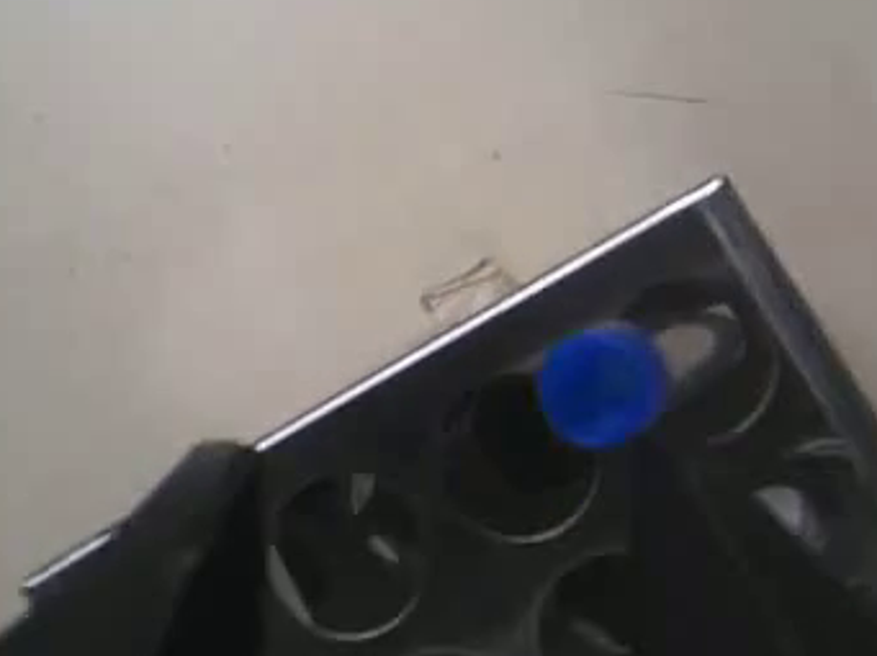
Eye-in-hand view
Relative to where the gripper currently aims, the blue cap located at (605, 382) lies 1.6 cm right and 0.8 cm up.
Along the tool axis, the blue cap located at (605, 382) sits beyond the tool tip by 1.4 cm.
